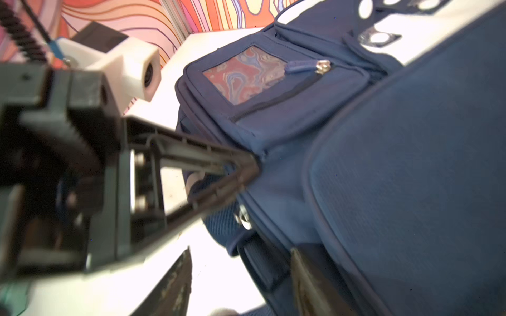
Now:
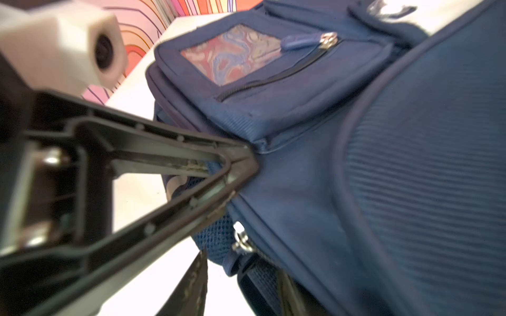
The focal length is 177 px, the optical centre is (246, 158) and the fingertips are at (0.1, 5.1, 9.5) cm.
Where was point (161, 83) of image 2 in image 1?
[189, 99]
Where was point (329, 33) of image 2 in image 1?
[323, 60]
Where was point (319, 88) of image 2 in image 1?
[304, 114]
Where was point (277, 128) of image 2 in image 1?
[272, 144]
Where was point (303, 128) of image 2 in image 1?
[293, 142]
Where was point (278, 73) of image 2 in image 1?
[280, 95]
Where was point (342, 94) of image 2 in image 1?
[322, 118]
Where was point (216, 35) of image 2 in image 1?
[233, 56]
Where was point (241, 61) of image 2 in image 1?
[252, 81]
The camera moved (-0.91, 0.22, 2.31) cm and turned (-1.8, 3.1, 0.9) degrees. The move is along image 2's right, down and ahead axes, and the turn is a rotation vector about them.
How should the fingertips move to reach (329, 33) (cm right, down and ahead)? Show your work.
Match in image 1: (323, 60)
Lens distortion: small
With the camera's turn undone = (323, 60) rotated by (1.8, -3.1, -0.9) degrees = (312, 54)
Parallax in y = 54 - 33 = 21 px
Pixels from centre = 54 - 158 = -104 px
Depth = (focal length * move down - pixels from centre * move ahead) / parallax = (177 * 0.22 - (-104) * 2.31) / 21 = (38.94 - (-240.24)) / 21 = 279.18 / 21 = 13.3 cm
Right of the camera ≈ 6.2 cm
Down from the camera ≈ -8.7 cm
From the fingertips = (right, down, depth) - fingertips = (6.2, -8.7, 13.3) - (0.1, 5.1, 9.5) = (6.1, -13.8, 3.8) cm
Between the fingers? no
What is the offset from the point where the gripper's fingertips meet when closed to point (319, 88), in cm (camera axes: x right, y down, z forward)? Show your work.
Match in image 1: (304, 114)
Lens distortion: small
With the camera's turn undone = (304, 114) rotated by (1.8, -3.1, -0.9) degrees = (293, 108)
Parallax in x = 293 - 319 = -26 px
Pixels from centre = 293 - 246 = 47 px
Depth = (focal length * move right - pixels from centre * move ahead) / parallax = (177 * (-0.91) - 47 * 2.31) / (-26) = (-161.07 - 108.57) / (-26) = -269.64 / (-26) = 10.4 cm
Right of the camera ≈ 4.3 cm
Down from the camera ≈ -3.8 cm
From the fingertips = (right, down, depth) - fingertips = (4.3, -3.8, 10.4) - (0.1, 5.1, 9.5) = (4.2, -8.9, 0.9) cm
Between the fingers? no
